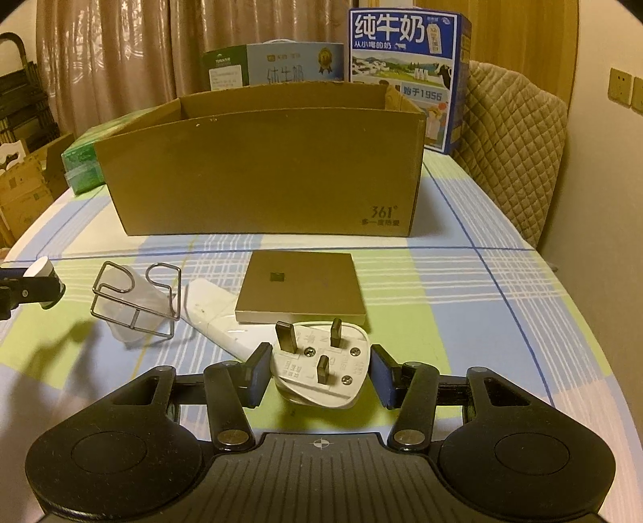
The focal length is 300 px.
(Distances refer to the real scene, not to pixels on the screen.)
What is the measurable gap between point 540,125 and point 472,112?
0.203 m

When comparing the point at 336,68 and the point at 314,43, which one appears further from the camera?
the point at 336,68

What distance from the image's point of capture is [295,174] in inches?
10.02

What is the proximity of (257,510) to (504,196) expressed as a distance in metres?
0.801

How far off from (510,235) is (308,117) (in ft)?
0.857

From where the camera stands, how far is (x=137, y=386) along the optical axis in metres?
0.074

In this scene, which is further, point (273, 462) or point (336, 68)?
point (336, 68)

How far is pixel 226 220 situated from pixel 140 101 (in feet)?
4.885

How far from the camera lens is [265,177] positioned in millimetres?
258

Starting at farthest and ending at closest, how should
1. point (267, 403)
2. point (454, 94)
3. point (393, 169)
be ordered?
point (454, 94)
point (393, 169)
point (267, 403)

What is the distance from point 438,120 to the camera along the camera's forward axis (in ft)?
1.502

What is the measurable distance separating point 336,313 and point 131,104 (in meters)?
1.681

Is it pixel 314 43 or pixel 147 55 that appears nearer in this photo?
pixel 314 43

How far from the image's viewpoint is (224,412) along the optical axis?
0.067 meters

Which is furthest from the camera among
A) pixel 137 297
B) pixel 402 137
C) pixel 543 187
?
pixel 543 187

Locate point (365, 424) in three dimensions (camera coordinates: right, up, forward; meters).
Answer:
(0.026, -0.085, 0.159)

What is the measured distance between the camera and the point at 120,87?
1078mm

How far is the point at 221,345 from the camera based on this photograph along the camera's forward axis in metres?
0.198

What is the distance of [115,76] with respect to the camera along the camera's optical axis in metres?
1.025

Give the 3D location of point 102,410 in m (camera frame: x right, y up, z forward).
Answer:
(-0.055, -0.033, 0.055)

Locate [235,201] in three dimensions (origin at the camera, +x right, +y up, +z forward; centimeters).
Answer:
(-8.3, 7.4, 27.7)

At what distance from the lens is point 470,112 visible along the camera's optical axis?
1.718ft

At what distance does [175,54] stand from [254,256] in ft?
4.559
